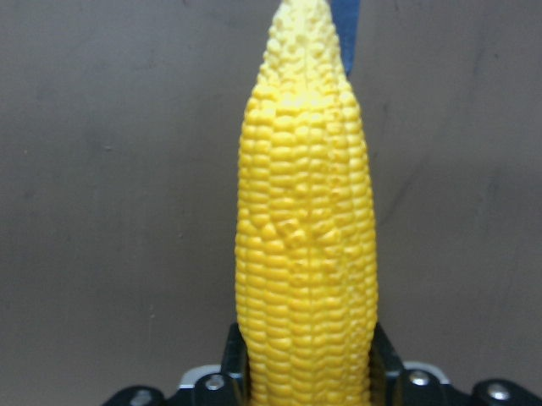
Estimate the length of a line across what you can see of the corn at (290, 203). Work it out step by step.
Actual span ≈ 4.1 cm
Endpoints: (238, 203), (372, 203)
Span in the image = 372 - 238 = 134 px
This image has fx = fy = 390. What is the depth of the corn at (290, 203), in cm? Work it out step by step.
Depth = focal length * actual span / span in the image = 390 * 4.1 / 134 = 11.9 cm
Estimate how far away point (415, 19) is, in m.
0.137
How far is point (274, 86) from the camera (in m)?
0.111
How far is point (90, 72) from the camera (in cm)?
15.3
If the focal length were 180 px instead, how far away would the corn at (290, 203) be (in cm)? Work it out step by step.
Depth = focal length * actual span / span in the image = 180 * 4.1 / 134 = 5.5 cm
